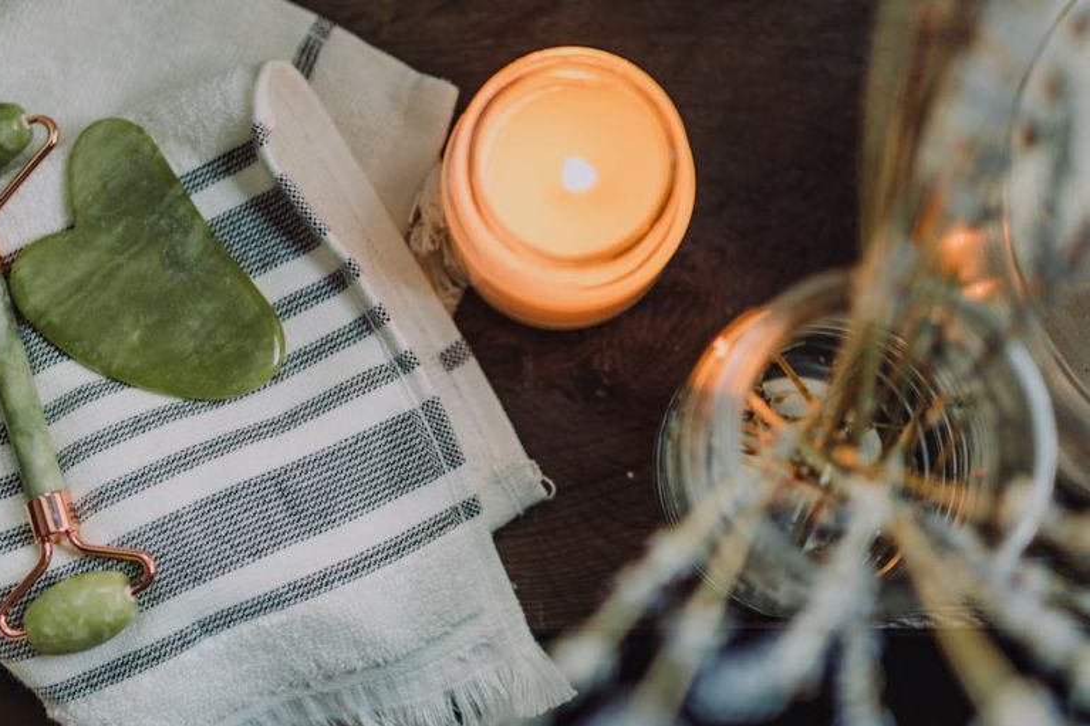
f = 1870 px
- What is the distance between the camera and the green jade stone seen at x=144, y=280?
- It's about 49.0 cm away.
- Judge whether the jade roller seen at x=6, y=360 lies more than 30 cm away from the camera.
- yes
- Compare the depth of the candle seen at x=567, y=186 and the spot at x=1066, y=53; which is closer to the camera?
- The closer one is the spot at x=1066, y=53.
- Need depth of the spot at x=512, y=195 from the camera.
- Maybe 49.0 cm.
